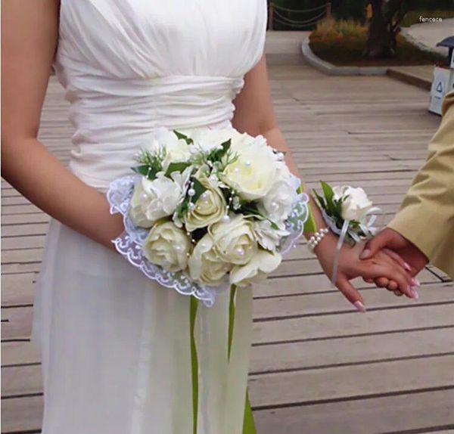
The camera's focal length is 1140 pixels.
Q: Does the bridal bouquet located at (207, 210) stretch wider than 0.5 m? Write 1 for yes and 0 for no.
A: 0
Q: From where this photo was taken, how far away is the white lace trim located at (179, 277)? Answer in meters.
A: 1.52
